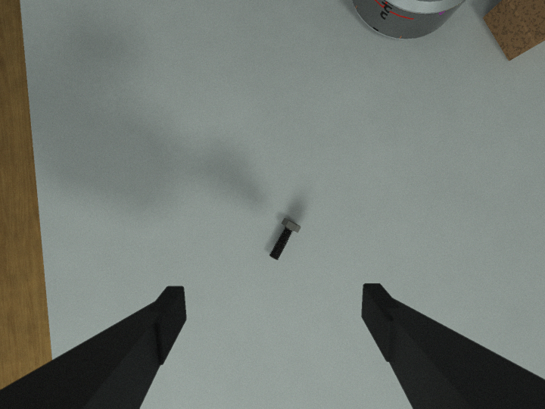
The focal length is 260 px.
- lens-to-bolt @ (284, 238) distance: 18.9 centimetres
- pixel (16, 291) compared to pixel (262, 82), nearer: pixel (262, 82)
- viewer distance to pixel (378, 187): 19.9 centimetres
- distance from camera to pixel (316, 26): 20.1 centimetres
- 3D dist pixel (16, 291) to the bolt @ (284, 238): 114.4 centimetres
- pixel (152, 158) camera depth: 20.0 centimetres
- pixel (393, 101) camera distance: 20.0 centimetres
